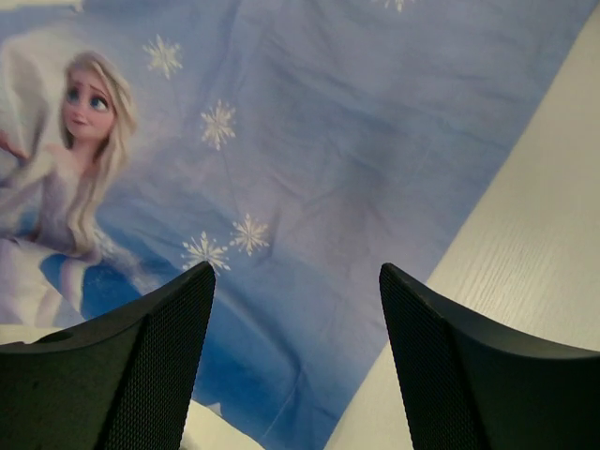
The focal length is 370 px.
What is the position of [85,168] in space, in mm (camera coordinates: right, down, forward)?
(-220, -57, 371)

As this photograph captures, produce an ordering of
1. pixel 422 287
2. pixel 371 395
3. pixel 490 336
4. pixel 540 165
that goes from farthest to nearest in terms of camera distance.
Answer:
pixel 371 395 → pixel 540 165 → pixel 422 287 → pixel 490 336

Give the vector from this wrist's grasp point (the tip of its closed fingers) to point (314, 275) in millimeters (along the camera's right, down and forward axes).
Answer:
(14, 24, 153)

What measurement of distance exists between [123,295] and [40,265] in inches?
4.44

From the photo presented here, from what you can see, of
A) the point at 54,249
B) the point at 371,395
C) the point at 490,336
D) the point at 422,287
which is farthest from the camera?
the point at 54,249

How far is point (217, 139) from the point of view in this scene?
31.3 centimetres

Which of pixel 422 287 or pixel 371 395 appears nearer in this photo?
pixel 422 287

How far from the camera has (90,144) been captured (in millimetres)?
365

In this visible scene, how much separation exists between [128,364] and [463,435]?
72mm

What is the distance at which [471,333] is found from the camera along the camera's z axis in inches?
3.07

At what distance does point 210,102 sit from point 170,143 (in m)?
0.054

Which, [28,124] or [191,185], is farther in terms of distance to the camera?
[28,124]

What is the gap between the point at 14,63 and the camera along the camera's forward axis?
38.4 cm

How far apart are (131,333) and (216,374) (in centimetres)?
27.3

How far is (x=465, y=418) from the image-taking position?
0.239ft

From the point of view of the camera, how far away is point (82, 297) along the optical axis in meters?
0.339

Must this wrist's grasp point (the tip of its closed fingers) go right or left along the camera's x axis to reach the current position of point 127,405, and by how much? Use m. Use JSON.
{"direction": "left", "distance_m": 0.034}

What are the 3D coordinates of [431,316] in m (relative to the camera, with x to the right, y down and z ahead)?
(0.032, 0.023, 0.091)

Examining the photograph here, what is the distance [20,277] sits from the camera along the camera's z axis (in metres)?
0.421

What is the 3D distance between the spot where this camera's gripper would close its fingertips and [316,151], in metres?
0.161

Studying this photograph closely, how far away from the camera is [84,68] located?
1.158 feet

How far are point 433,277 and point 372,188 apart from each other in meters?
0.083

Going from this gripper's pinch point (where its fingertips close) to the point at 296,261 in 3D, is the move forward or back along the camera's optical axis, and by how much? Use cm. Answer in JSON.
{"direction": "forward", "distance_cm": 15.3}

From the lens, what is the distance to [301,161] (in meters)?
0.293

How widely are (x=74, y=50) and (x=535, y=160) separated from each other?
1.376 ft

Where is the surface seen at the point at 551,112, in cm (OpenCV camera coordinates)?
(17.3, -7.8, 25.0)

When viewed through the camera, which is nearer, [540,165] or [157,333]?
[157,333]
